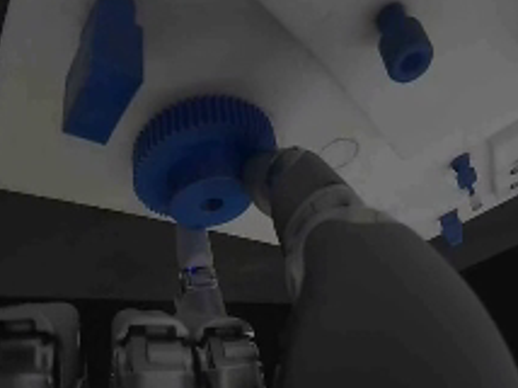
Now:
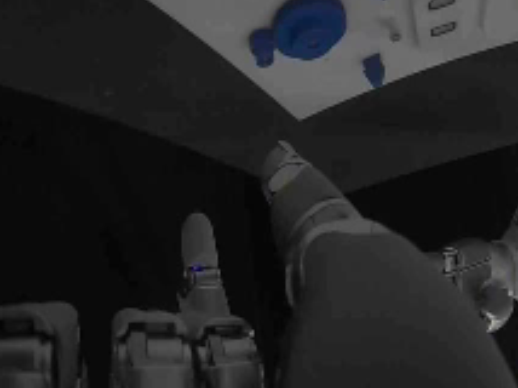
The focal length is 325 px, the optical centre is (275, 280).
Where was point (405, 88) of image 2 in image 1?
[478, 224]
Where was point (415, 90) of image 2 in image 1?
[487, 222]
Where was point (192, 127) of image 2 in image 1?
[267, 296]
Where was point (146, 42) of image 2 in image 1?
[223, 260]
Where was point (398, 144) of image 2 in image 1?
[467, 252]
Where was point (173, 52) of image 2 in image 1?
[250, 260]
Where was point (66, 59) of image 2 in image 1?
[140, 282]
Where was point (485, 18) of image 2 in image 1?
out of view
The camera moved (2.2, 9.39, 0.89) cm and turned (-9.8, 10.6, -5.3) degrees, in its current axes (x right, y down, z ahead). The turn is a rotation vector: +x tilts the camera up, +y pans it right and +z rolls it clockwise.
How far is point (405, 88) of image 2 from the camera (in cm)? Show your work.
Same point in image 1: (478, 224)
Lens distortion: too large to triangulate
Depth by eye ~ 36.6 cm
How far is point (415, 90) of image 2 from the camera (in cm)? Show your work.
Same point in image 1: (487, 222)
Lens distortion: too large to triangulate
Depth by eye ~ 37.1 cm
